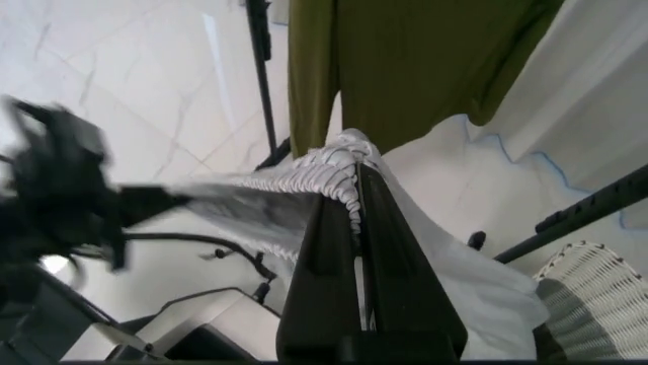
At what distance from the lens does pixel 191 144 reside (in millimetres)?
1188

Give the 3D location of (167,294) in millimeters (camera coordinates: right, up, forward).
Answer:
(-445, -324, 940)

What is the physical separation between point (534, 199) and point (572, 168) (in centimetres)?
17.1

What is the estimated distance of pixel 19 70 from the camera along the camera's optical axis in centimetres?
130.9

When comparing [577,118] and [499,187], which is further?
[499,187]

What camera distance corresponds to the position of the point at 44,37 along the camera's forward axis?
1.406 m

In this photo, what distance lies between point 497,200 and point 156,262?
1.141 metres

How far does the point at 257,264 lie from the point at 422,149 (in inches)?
28.38

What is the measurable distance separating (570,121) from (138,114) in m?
1.495

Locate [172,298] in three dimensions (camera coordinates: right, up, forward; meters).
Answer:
(-0.427, -0.333, 0.934)

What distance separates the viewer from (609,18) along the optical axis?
780 mm

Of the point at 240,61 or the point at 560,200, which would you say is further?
the point at 240,61

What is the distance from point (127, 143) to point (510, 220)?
1.378m

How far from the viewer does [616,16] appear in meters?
0.771

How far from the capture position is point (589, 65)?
865 millimetres

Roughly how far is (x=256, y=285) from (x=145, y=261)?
0.347 metres

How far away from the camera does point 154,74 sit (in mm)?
1336

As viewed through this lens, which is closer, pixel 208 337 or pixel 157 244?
pixel 208 337

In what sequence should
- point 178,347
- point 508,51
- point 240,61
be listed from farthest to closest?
point 240,61 > point 178,347 > point 508,51

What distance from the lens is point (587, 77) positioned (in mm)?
877

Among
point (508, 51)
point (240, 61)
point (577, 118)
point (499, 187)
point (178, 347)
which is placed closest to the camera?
point (508, 51)

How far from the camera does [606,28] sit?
0.796 meters

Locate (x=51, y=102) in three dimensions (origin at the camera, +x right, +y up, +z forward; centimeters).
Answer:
(-103.1, 30.4, 123.3)
